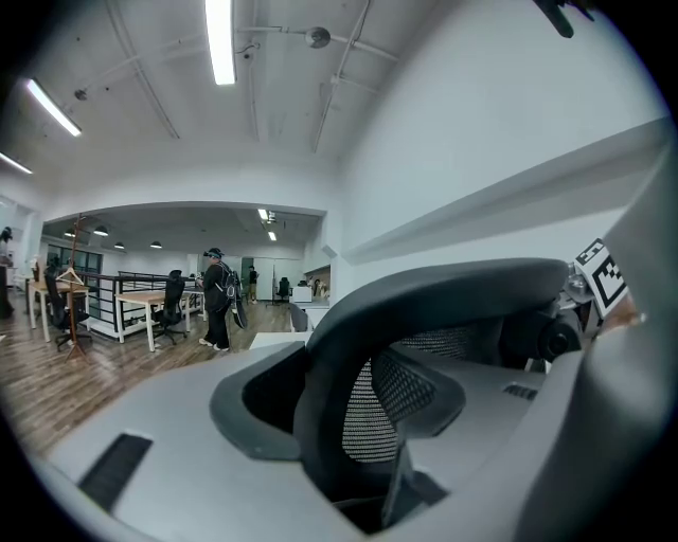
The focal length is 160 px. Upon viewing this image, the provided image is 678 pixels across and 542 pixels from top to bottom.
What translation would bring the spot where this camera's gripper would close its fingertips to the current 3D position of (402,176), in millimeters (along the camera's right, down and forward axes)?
(402, -648, 810)

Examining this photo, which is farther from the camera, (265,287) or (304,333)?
(265,287)

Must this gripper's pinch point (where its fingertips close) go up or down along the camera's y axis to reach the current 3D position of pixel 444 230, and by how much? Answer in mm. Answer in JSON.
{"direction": "up", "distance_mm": 262}

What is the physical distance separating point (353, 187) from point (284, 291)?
406.5 cm

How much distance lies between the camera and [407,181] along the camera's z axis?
2.857 ft

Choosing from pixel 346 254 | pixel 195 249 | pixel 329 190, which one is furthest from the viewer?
pixel 195 249

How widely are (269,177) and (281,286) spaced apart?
3570 millimetres

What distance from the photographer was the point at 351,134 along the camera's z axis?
69.72 inches

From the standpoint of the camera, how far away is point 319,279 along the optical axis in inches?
143.45

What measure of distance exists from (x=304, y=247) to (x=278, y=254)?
85.7cm

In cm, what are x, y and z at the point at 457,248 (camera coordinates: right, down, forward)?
(60.7, -9.9, 71.2)

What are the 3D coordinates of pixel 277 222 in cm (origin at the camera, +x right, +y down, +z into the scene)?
(-183.9, -133.2, 450.4)

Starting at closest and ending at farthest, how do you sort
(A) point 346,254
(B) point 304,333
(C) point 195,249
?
(B) point 304,333, (A) point 346,254, (C) point 195,249

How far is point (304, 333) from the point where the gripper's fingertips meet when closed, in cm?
108.3

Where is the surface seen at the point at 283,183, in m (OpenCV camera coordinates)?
(-0.772, -1.170, 2.019)

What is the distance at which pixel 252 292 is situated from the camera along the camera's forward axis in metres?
4.63

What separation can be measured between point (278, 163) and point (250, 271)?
360.3cm

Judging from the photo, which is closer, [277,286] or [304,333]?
[304,333]

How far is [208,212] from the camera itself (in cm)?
389.7

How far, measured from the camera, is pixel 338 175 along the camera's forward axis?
2242 millimetres

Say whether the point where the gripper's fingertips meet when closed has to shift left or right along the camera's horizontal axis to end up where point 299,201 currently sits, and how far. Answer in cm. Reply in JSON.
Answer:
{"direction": "left", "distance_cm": 54.8}

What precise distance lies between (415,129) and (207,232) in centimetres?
559.2

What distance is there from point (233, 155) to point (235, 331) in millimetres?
3257

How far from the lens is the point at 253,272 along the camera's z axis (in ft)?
15.13

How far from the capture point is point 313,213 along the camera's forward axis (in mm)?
2247

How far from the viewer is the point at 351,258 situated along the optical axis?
201.8 cm
